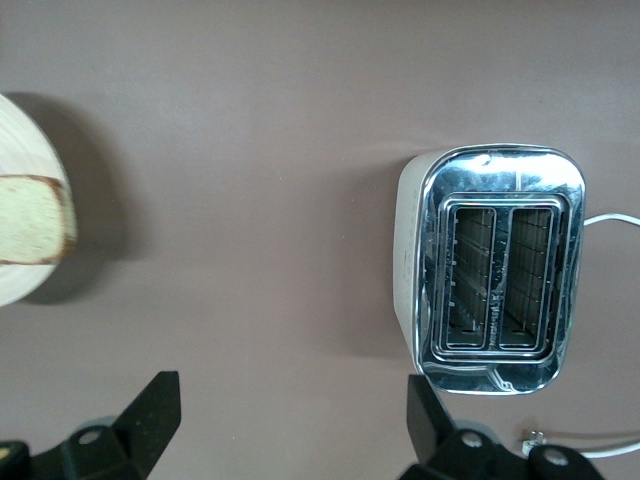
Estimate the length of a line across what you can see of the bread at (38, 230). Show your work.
Physical size ≈ 12.3 cm
Edges: (38, 176), (38, 264)
Apparent size = 264 - 176 = 88 px
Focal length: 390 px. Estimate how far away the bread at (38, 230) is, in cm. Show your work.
Distance from the camera = focal length * physical size / apparent size = 390 * 12.3 / 88 = 54.5 cm
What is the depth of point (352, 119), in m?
0.521
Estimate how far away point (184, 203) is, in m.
0.551
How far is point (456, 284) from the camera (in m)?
0.454
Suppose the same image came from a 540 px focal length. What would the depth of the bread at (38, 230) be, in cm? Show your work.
Distance from the camera = focal length * physical size / apparent size = 540 * 12.3 / 88 = 75.5 cm
